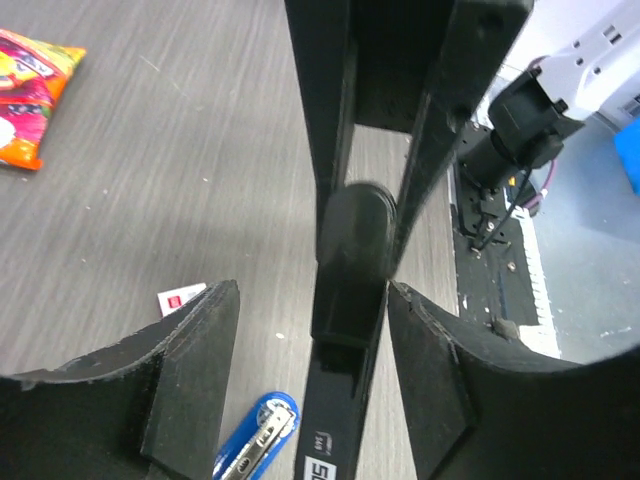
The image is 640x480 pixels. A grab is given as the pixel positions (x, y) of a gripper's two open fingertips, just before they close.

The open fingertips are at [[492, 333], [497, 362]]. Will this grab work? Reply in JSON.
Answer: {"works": false, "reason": "misses"}

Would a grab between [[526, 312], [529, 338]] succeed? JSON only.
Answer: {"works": false, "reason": "misses"}

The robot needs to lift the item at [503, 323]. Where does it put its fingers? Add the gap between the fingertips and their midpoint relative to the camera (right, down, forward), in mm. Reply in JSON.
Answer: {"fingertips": [[501, 313], [505, 343]], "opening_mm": 34, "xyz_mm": [199, 94, 425]}

